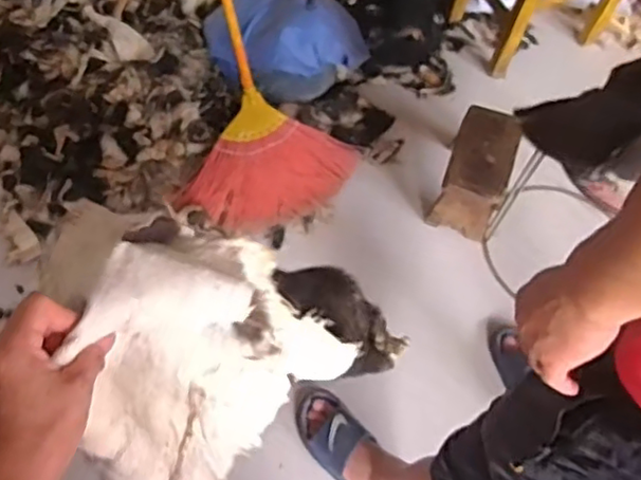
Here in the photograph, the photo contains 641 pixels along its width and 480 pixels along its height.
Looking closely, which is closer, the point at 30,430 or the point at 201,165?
the point at 30,430

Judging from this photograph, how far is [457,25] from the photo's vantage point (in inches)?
67.64

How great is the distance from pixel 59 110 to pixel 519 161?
1050 mm

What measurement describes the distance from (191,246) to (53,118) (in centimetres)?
108.6

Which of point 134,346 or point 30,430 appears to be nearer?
point 30,430

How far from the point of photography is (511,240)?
142.7 cm

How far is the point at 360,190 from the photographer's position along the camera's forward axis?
1500mm

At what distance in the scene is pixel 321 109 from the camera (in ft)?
5.140

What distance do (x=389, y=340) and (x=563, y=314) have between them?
442 mm

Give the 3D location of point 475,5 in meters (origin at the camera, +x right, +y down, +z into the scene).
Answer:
(0.409, -0.625, 1.724)

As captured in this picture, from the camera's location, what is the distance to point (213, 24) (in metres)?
1.473

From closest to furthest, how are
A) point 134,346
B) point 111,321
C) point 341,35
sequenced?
point 111,321 → point 134,346 → point 341,35

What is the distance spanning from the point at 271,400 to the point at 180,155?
82.6 cm

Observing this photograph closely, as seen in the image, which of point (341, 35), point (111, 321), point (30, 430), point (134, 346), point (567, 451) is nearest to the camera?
point (30, 430)

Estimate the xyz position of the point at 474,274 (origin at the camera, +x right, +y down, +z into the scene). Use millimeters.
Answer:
(319, 64, 1465)

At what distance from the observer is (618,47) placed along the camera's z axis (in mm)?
1693

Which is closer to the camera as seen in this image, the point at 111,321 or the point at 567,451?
the point at 111,321

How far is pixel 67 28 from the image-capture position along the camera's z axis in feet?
5.034

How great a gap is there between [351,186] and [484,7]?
64.7 cm

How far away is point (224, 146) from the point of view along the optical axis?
1438 mm

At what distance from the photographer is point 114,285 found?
0.463 meters

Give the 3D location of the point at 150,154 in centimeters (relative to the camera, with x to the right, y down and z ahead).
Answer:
(-39.0, -19.5, 144.6)

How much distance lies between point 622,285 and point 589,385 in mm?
185
